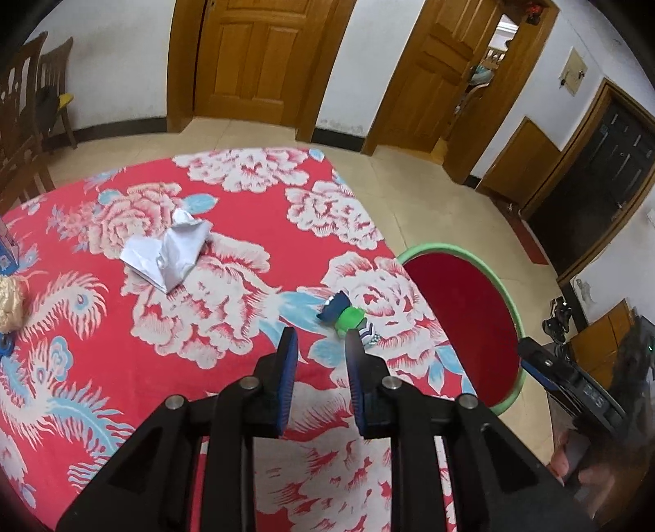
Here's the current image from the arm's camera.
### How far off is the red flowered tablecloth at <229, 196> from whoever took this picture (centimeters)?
Looks like 25.1 cm.

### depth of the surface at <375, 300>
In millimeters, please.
220 mm from the camera.

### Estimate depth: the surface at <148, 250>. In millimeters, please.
I'd estimate 166 mm.

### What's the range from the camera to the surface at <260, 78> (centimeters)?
Close to 127.5 cm.

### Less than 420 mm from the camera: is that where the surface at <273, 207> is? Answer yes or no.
Yes.

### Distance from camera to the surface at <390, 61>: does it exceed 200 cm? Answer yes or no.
No.

